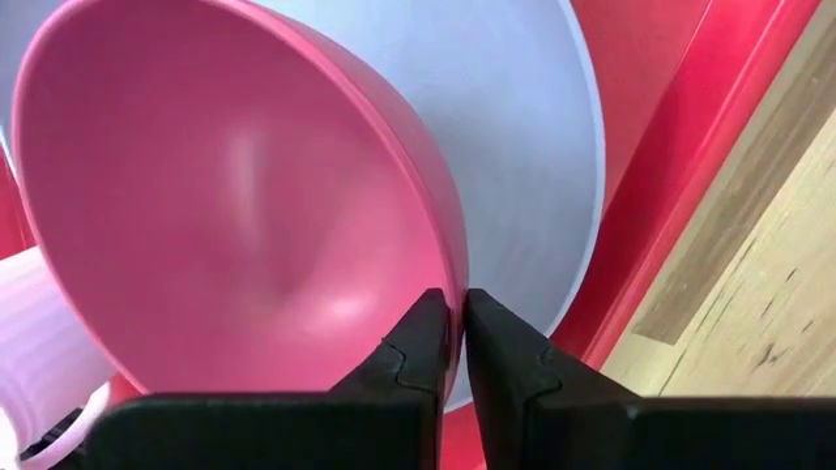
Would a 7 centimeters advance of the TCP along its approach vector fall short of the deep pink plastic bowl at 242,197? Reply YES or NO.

NO

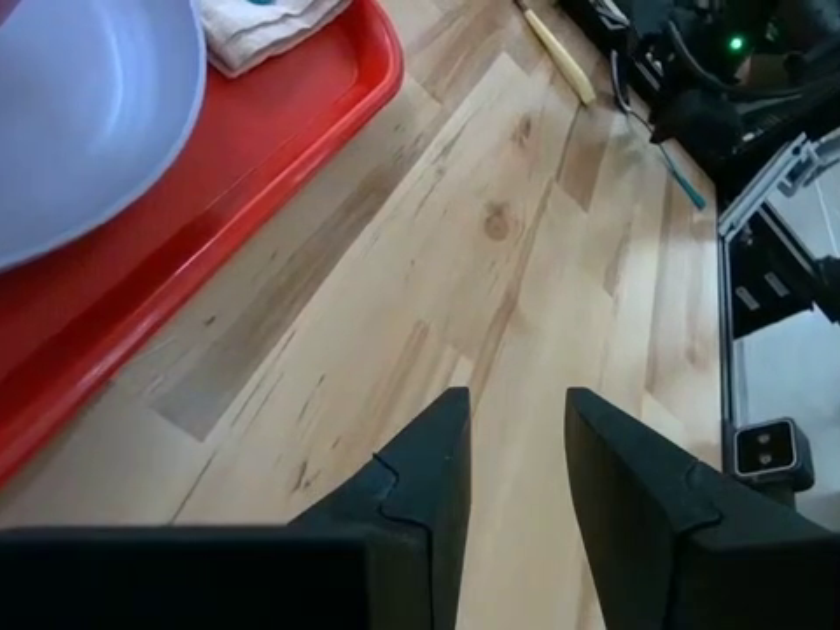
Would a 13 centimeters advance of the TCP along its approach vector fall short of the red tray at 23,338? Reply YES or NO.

NO

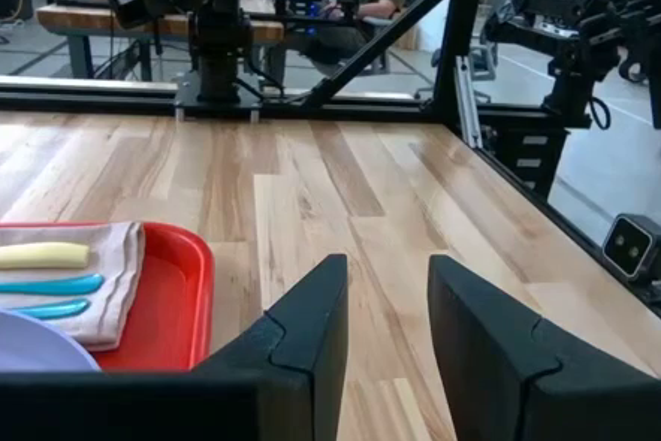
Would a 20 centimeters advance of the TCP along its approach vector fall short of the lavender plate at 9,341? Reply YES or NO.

NO

